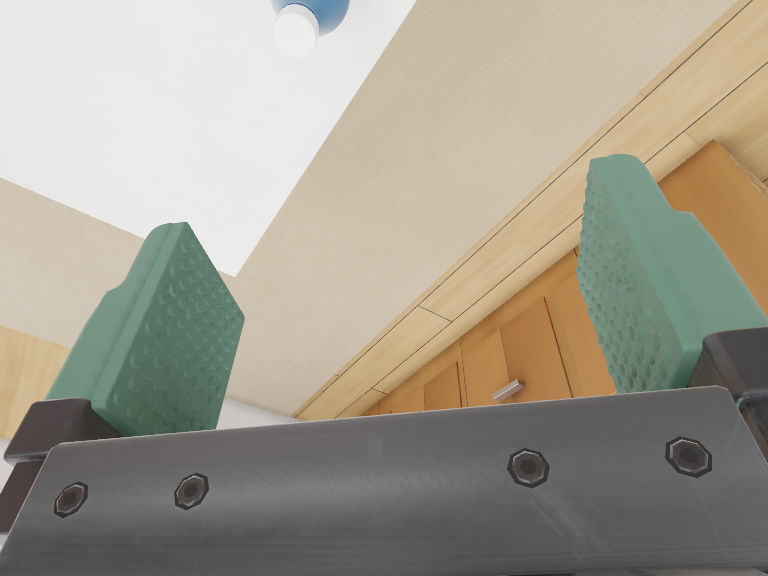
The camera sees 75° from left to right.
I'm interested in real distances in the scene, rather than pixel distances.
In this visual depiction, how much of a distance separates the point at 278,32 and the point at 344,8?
3.25 inches

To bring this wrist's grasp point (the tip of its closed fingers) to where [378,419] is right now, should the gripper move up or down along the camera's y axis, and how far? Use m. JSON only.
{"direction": "down", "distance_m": 0.028}

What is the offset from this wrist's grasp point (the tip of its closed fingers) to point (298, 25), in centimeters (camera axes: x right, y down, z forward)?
(-5.4, -15.1, 17.9)

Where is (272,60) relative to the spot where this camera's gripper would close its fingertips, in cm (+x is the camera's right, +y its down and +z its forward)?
(-11.3, -21.7, 37.2)

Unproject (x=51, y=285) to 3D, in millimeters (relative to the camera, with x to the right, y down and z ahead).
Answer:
(-929, -7, 1409)

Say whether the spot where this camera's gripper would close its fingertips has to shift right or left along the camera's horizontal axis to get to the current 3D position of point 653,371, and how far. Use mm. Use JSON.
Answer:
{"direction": "right", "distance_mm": 45}

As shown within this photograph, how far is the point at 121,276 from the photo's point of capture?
137.9 cm

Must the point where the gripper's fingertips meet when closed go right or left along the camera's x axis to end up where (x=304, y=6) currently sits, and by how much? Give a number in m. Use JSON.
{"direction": "left", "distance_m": 0.052}

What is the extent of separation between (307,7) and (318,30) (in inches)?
0.58

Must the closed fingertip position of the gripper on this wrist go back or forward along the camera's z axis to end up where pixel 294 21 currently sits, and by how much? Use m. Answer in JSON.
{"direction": "forward", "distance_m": 0.177}

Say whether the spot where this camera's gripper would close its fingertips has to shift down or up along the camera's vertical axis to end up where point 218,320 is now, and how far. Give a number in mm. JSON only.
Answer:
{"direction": "down", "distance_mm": 19}

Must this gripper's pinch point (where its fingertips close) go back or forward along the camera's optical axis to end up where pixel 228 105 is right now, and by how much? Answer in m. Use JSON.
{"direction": "forward", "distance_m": 0.406}

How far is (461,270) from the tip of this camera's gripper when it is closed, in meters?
1.244

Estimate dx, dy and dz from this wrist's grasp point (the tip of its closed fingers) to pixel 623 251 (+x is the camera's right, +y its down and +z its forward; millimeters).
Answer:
(43, 3, -37)

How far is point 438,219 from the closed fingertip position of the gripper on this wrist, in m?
1.110

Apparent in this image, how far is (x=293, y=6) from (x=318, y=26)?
0.063ft

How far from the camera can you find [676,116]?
103.2 cm

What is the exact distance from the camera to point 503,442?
0.063 metres

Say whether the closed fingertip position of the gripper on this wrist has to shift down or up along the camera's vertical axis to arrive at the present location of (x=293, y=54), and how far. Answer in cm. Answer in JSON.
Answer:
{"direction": "up", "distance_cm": 13.9}

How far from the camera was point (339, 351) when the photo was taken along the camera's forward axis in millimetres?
1613
